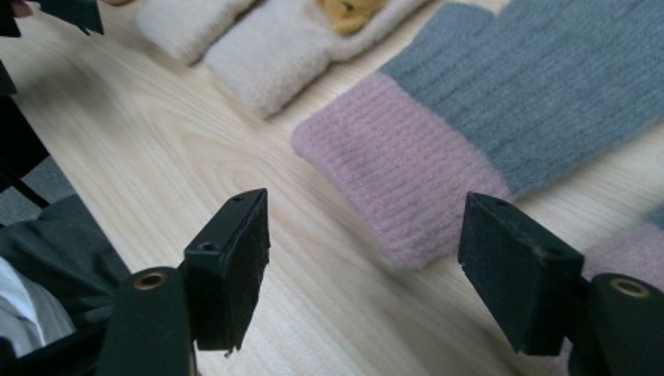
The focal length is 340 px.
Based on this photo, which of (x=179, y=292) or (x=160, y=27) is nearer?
(x=179, y=292)

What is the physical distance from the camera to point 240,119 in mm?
195

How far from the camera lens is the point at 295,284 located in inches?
5.54

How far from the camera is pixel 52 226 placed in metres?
0.36

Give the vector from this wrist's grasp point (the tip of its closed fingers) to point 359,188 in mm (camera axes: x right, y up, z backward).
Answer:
(2, 6, -17)

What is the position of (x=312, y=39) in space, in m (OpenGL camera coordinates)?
(-0.011, 0.083, -0.191)

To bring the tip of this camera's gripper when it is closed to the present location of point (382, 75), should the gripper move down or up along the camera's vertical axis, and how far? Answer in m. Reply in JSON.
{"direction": "up", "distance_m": 0.057}

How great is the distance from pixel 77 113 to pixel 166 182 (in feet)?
0.41

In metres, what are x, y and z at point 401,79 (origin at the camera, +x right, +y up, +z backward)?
(0.031, 0.049, -0.153)

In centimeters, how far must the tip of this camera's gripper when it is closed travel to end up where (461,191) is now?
3.9

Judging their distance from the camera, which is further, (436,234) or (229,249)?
(436,234)

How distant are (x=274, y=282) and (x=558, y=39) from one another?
6.22 inches

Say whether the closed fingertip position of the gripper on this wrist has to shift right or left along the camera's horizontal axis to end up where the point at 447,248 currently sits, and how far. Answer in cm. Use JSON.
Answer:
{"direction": "right", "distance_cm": 3.2}

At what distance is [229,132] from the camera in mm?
193

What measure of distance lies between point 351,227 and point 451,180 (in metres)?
0.04

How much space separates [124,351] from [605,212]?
144 millimetres

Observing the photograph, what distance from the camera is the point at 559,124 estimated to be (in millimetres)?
125

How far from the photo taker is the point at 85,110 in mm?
251

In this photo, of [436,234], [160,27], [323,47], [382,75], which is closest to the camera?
[436,234]

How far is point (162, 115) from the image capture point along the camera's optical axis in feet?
0.72

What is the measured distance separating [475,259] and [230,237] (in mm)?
63

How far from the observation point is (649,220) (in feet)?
0.34

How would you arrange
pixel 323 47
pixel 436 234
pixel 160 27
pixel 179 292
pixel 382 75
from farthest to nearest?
pixel 160 27
pixel 323 47
pixel 382 75
pixel 436 234
pixel 179 292

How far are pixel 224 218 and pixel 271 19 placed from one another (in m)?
0.17

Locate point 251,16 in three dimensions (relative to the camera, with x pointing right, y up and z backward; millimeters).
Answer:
(-52, 111, -219)

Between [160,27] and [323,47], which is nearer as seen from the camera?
[323,47]

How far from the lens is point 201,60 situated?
0.23 metres
